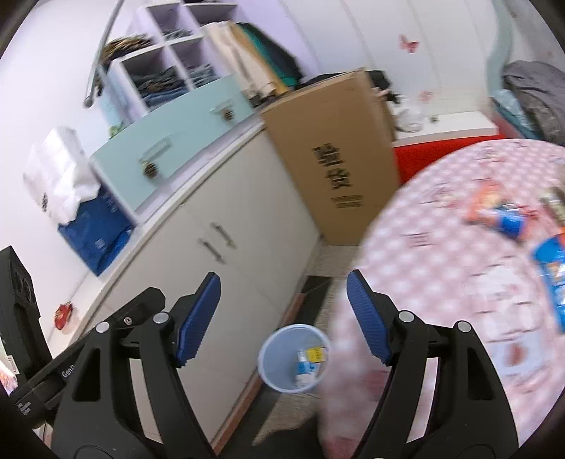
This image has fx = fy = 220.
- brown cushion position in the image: not visible
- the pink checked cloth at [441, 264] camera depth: 0.168 m
